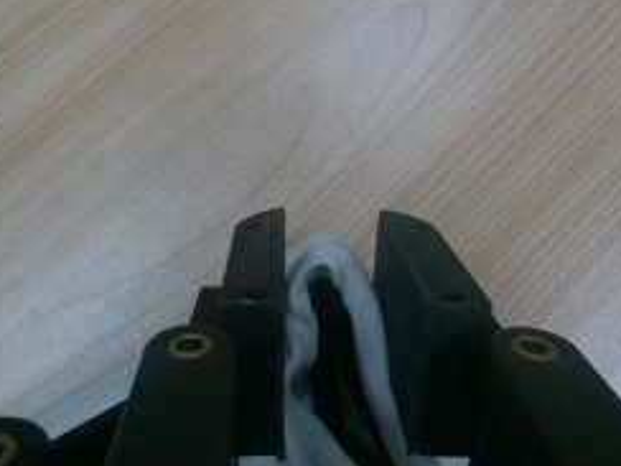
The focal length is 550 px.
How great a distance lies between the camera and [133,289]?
0.141m

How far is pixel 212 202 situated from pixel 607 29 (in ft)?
0.399

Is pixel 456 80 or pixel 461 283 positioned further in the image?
pixel 456 80

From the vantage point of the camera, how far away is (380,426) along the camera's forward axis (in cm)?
10.1

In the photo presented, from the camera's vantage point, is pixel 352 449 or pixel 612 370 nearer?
pixel 352 449

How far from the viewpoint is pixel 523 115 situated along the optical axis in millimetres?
153

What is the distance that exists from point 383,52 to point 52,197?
0.335ft

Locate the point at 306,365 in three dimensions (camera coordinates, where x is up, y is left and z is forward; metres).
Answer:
(-0.026, 0.001, 0.111)

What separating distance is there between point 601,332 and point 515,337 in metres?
0.077

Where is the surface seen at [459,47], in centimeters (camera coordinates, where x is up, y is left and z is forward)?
(5.3, -4.2, 15.8)

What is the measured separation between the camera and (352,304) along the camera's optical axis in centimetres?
10.8

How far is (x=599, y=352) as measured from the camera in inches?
5.36

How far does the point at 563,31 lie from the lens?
159mm

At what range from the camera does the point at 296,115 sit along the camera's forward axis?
0.503 feet

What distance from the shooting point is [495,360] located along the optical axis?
7.0 cm

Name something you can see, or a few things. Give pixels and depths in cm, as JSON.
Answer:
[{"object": "cloth", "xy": [301, 393], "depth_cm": 11.3}]

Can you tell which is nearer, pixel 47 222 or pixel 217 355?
pixel 217 355
